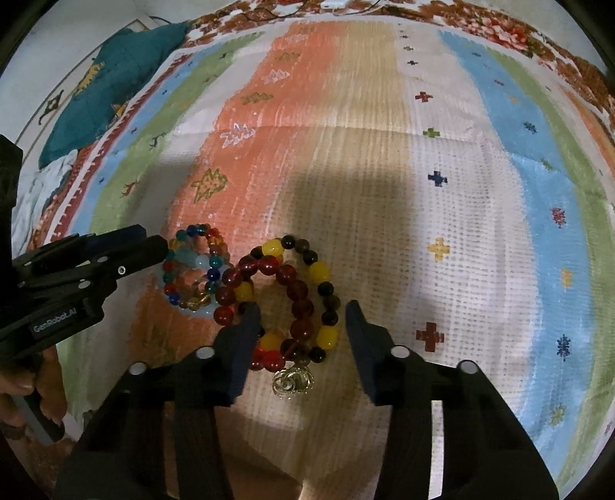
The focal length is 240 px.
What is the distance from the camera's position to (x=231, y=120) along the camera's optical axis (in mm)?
229

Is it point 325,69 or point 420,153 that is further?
point 325,69

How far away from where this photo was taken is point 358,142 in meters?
0.183

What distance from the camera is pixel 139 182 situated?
8.98 inches

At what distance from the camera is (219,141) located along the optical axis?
8.61 inches

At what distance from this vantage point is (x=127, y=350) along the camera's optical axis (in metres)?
0.153

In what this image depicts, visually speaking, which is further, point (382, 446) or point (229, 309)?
point (229, 309)

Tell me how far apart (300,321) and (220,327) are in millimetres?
58

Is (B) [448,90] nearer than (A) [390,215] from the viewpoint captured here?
No

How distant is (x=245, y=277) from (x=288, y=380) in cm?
7.2

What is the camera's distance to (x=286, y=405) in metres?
0.124

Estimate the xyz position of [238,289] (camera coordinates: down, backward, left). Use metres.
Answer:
(0.024, -0.149, 0.045)

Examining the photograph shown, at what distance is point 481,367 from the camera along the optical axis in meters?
0.104

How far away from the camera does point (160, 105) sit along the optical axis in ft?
1.021

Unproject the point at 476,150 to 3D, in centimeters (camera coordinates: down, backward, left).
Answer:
(-9.0, -15.6, -15.1)

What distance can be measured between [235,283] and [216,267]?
22 millimetres

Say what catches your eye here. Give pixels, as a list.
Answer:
- yellow-and-black bracelet (321, 273)
- dark red bracelet (296, 292)
- small silver ring charm (291, 380)
- teal cushion (112, 84)

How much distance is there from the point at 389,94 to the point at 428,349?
9.51 inches
